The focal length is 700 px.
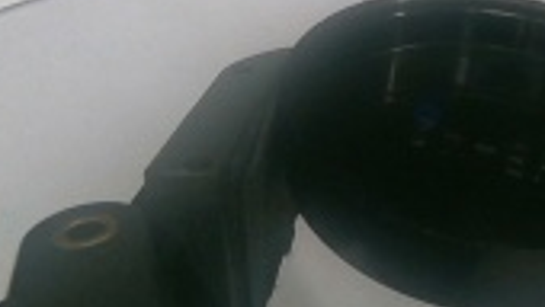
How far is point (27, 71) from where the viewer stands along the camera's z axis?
182 millimetres

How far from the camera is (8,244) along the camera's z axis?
0.161m

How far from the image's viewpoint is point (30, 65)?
0.183m

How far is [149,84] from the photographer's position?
18.2 cm

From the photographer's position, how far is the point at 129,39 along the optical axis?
0.619ft

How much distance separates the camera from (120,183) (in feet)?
0.554

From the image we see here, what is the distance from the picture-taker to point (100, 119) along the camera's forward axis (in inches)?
6.95

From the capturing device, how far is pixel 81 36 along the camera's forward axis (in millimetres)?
188
